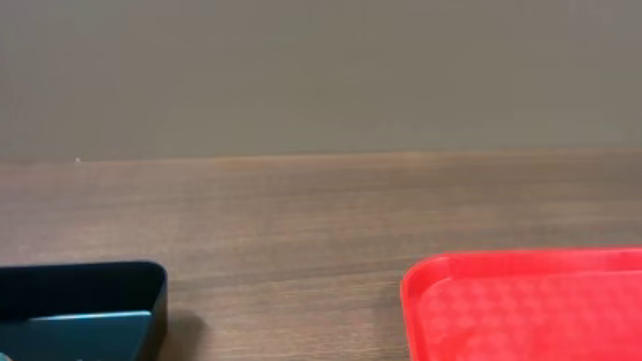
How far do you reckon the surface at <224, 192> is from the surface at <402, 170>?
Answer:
18 centimeters
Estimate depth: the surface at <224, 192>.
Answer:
55 centimeters
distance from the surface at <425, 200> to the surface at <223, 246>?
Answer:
19 centimeters
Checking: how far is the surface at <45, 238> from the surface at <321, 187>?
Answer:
25 centimeters
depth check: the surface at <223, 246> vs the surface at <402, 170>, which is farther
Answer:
the surface at <402, 170>
